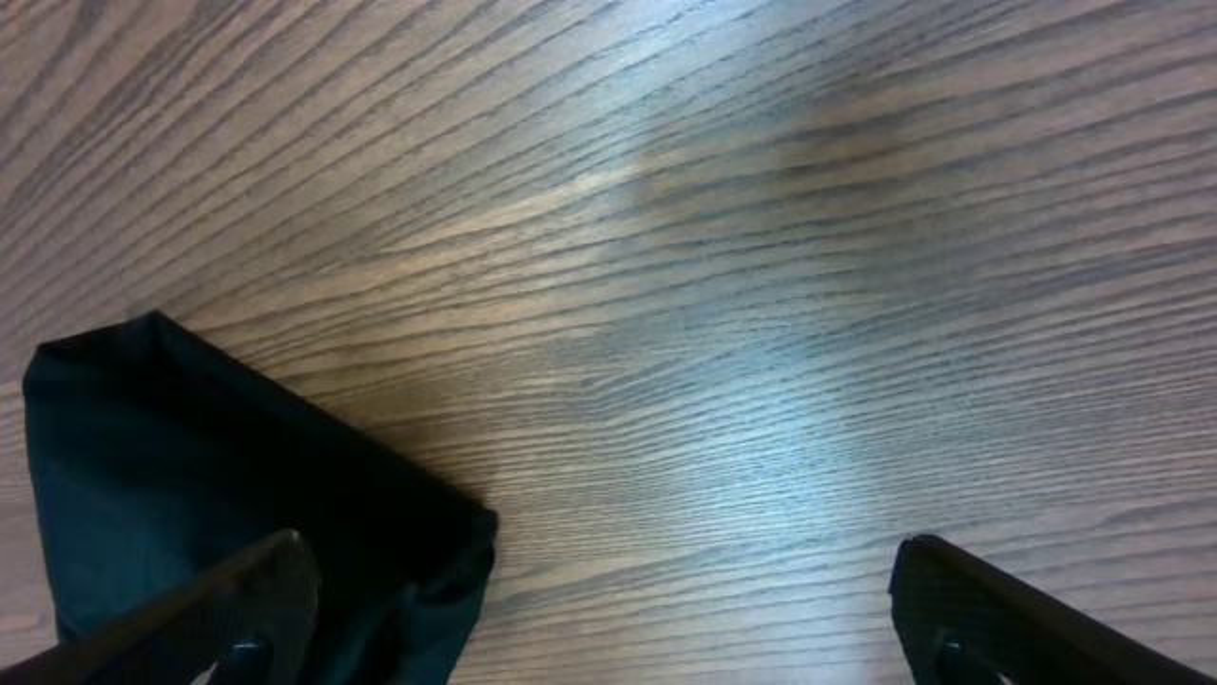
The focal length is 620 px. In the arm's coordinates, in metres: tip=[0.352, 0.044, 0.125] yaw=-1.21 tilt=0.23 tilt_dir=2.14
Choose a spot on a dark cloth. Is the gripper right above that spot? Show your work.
Dark cloth: pixel (187, 459)
Where the gripper would land: (694, 268)
Error right in the image ≈ -0.215 m
Error up in the image ≈ -0.099 m
Image right, in the arm's axes = (cos(yaw), sin(yaw)) = (cos(-1.21), sin(-1.21)) = (0.353, -0.936)
Image up, in the arm's axes = (-sin(yaw), cos(yaw)) = (0.936, 0.353)
Move = error right × image right + error up × image up = -0.215 × (0.353, -0.936) + (-0.099) × (0.936, 0.353) = (-0.169, 0.166) m
New position = tip + move = (0.352, 0.044) + (-0.169, 0.166) = (0.183, 0.210) m
Length of the move = √((-0.169)² + 0.166²) = 0.237 m
Lined up (within 0.02 m)? 0.237 ≥ 0.02, so no
